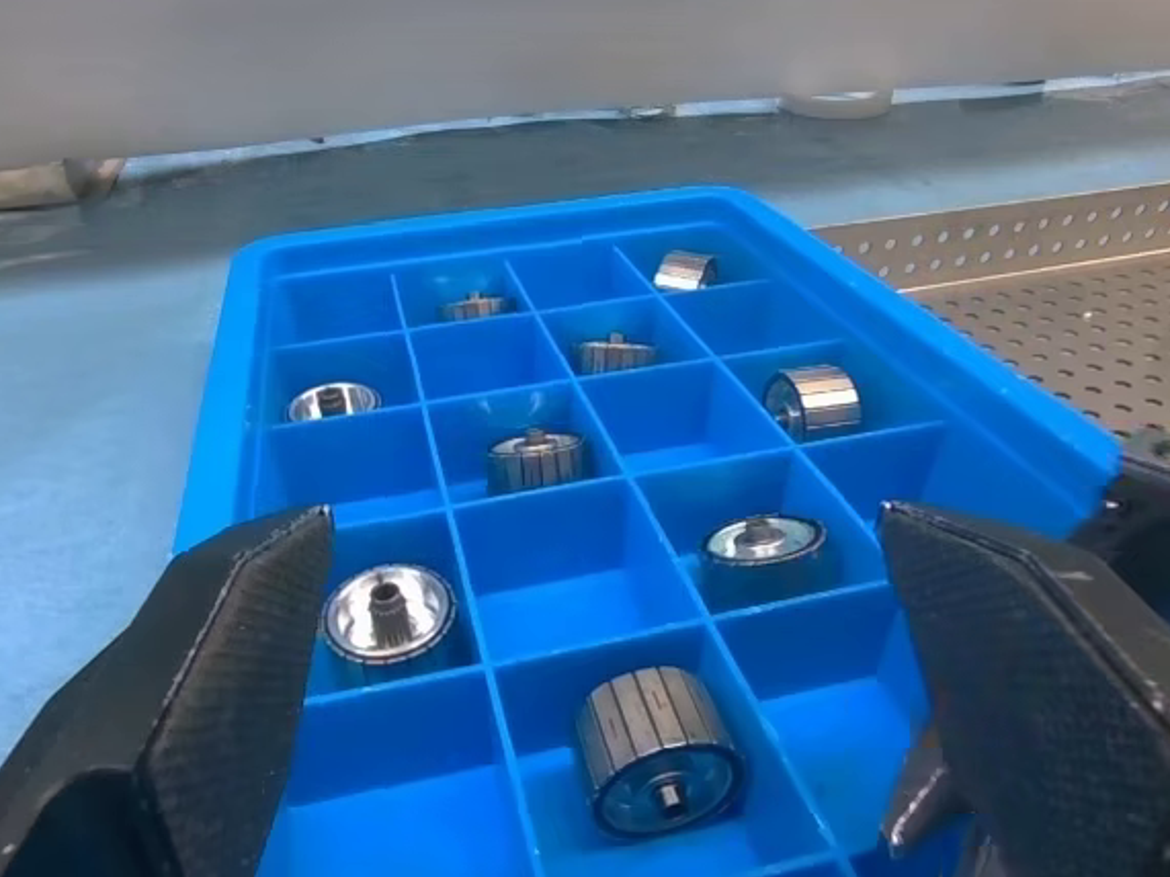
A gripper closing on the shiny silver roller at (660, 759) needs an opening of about 3.2 centimetres.
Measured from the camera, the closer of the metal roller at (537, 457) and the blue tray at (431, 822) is the blue tray.
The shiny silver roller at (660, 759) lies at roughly 16.6 centimetres from the camera.
